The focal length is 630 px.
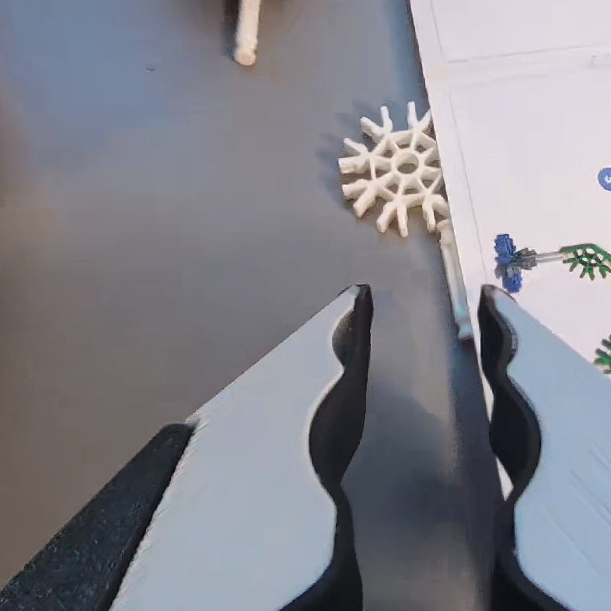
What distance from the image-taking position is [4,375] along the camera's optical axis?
188 mm

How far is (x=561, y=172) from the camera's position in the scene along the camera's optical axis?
0.553 ft

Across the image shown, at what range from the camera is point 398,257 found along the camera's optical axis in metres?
0.173

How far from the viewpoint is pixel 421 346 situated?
164 mm

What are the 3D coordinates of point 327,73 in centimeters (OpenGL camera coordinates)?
(0.9, 6.8, -19.3)

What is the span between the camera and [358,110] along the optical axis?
18.8 cm

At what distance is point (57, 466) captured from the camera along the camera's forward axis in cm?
17.7

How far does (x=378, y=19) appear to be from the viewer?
0.195m

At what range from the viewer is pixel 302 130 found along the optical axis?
0.190 metres

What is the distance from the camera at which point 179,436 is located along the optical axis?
0.096 m
